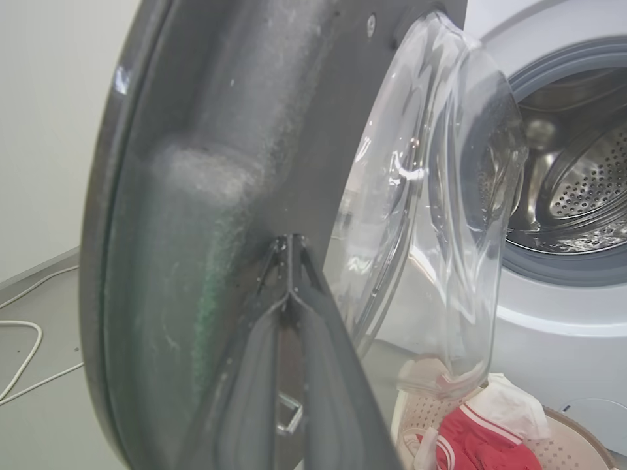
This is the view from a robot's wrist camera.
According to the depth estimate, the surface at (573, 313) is 533 millimetres from the camera.
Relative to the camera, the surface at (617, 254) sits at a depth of 500 millimetres.
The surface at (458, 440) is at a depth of 532 millimetres.
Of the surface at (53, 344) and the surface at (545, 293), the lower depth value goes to the surface at (545, 293).
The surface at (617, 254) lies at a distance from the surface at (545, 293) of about 116 millimetres.
